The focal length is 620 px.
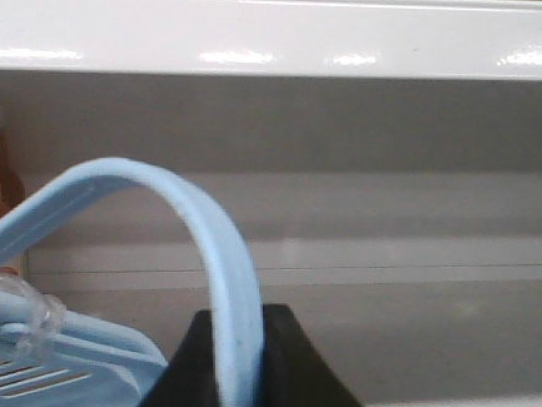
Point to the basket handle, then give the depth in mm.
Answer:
[218,256], 103 mm

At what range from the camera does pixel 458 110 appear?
2.018 feet

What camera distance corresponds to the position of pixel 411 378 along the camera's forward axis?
514 mm

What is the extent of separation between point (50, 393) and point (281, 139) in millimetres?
406

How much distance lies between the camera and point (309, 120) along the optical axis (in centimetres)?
58.7

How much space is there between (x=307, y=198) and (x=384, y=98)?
12.4cm

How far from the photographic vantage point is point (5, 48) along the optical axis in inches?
8.41

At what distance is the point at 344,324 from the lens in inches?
22.94

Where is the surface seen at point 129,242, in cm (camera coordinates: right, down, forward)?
(-13.7, 3.8, 58.8)

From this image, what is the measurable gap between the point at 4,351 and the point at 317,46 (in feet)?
0.51

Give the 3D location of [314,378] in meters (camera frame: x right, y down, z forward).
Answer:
(0.006, 0.025, 0.088)

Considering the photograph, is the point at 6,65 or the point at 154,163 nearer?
the point at 6,65

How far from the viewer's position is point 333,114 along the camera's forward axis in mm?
590

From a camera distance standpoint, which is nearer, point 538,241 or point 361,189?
point 361,189

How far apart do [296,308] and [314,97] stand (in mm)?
205

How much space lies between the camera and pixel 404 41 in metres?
0.25

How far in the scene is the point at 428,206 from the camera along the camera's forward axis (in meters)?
0.66

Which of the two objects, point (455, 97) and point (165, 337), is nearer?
point (165, 337)
